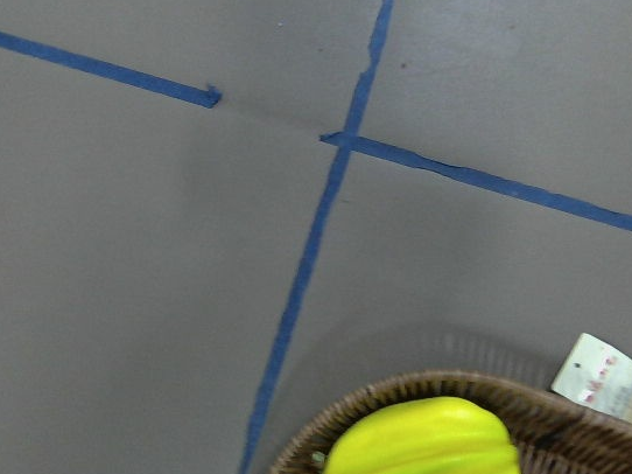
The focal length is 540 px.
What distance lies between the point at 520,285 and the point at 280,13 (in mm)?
233

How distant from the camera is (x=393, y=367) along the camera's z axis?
0.338m

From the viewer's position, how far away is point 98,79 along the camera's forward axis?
0.352 meters

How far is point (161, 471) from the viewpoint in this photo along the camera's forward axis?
33.9cm

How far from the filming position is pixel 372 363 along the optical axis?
33.9cm

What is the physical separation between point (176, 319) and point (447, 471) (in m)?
0.183

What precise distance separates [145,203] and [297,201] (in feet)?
0.324

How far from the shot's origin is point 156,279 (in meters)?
0.345

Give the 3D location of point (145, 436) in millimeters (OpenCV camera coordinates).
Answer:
(-108, 126, 340)

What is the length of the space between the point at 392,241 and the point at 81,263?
0.657ft

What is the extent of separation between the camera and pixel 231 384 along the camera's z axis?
341 millimetres

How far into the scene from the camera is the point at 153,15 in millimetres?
353

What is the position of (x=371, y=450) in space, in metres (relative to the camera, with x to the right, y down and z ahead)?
(0.029, 0.112, 0.283)

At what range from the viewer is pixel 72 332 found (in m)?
0.345

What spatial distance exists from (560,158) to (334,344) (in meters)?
0.186

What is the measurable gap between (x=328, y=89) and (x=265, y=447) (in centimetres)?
23.1

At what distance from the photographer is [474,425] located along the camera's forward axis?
27.6 cm

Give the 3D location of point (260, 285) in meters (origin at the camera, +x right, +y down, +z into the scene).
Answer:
(-0.035, 0.031, 0.343)
